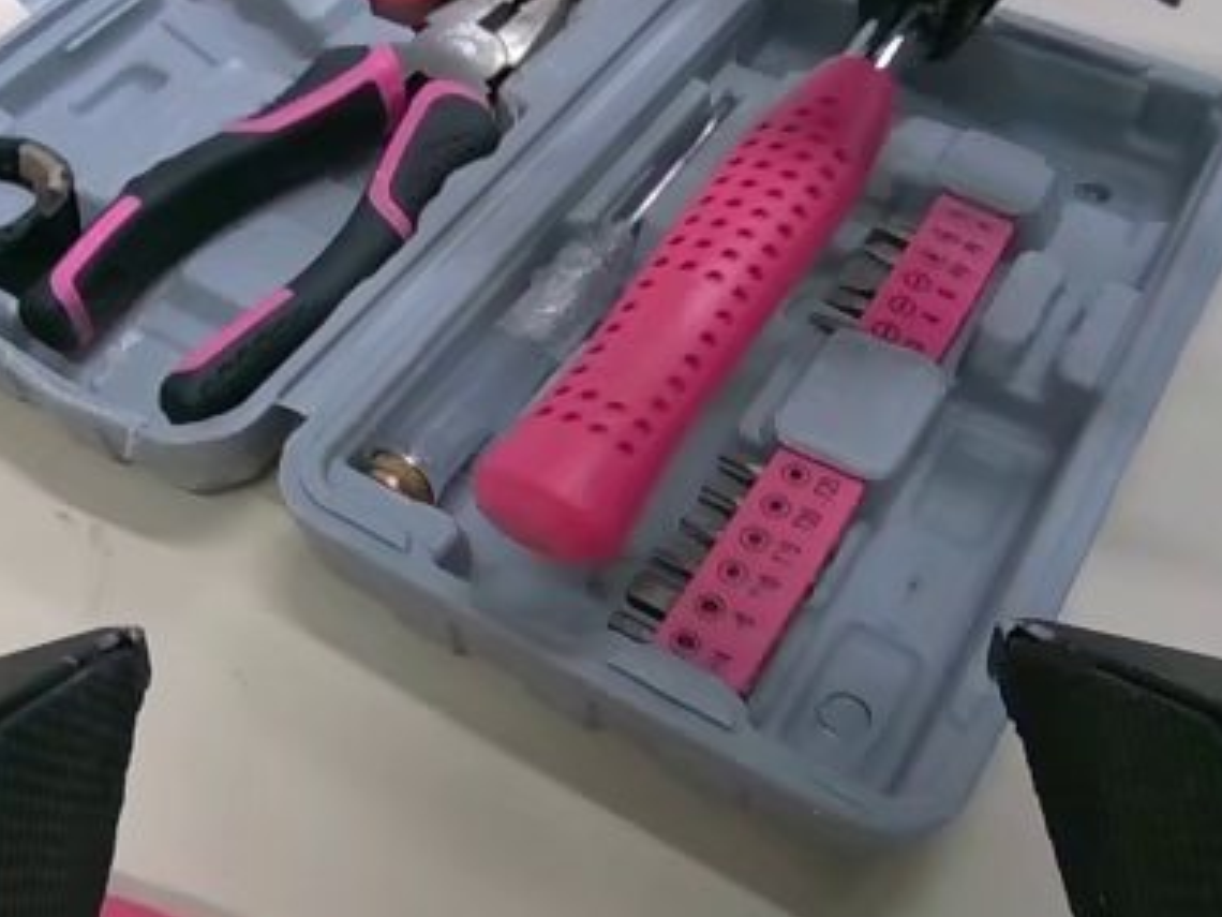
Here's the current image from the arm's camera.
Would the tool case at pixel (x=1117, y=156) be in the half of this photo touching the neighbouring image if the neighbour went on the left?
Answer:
no
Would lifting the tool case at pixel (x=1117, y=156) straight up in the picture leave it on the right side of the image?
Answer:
yes
